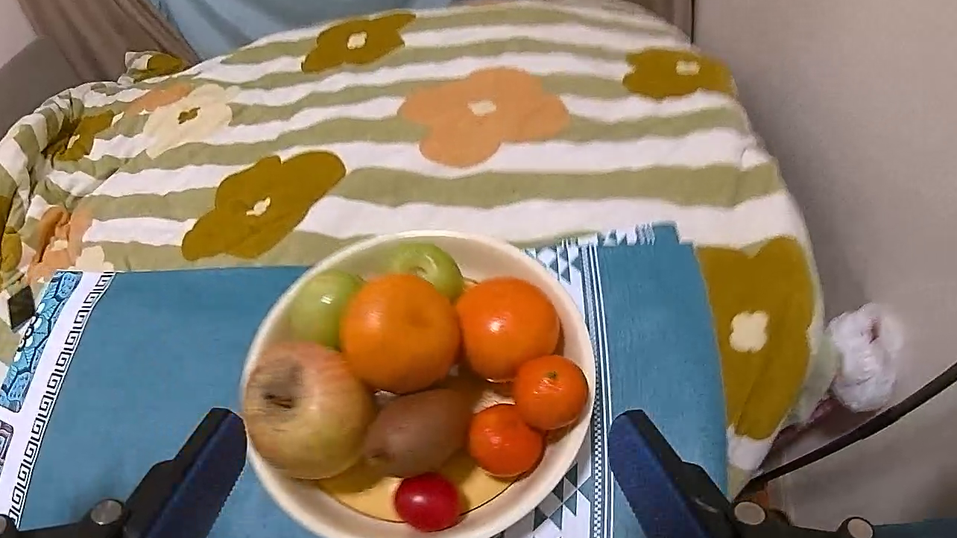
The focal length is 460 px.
With image rows numbered from the top starting at zero, is the row number of the big orange seen at column 399, row 330 larger than that of the kiwi? -> no
If you stood beside the camera facing the same way as the lens, which side is the fruit bowl seen at column 329, row 508 on, right or left? -> left
